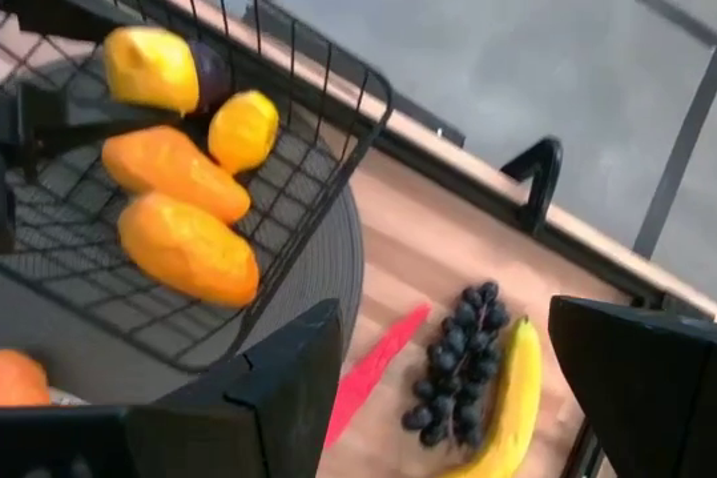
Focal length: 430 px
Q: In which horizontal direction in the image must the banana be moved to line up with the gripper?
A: left
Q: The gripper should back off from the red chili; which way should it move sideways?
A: right
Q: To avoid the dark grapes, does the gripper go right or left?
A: left
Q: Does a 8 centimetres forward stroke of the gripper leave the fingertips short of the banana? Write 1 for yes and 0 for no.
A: 1
